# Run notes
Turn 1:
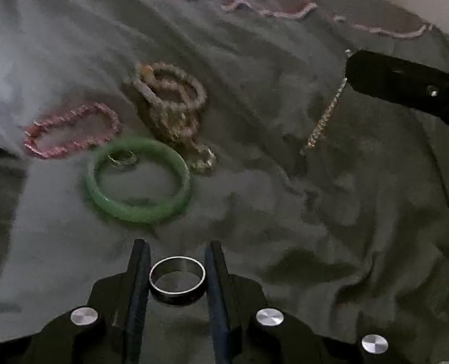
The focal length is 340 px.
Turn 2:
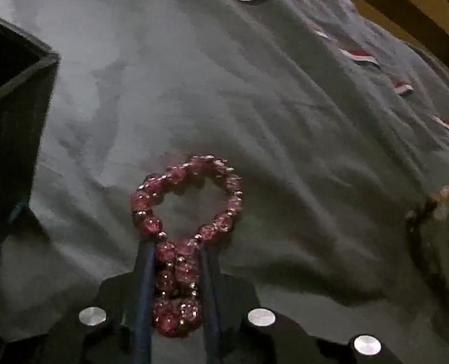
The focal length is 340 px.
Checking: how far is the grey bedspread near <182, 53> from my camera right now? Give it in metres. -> approx. 0.180 meters
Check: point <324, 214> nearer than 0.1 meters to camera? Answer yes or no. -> no
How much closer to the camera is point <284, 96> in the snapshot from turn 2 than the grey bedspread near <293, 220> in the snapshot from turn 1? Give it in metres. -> 0.051 meters
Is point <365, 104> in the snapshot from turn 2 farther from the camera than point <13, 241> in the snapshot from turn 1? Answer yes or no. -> yes
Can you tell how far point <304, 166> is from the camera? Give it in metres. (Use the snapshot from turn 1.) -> approx. 0.286 meters
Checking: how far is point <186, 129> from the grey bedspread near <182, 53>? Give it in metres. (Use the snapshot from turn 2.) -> approx. 0.056 meters
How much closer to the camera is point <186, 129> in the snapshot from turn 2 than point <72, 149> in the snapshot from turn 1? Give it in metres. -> 0.083 meters
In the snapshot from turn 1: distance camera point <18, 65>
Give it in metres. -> approx. 0.250 meters
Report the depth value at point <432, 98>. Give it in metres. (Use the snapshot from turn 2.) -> approx. 0.395 meters
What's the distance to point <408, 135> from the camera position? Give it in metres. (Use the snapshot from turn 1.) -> approx. 0.352 meters
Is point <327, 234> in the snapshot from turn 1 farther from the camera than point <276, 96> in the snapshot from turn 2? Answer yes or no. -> yes
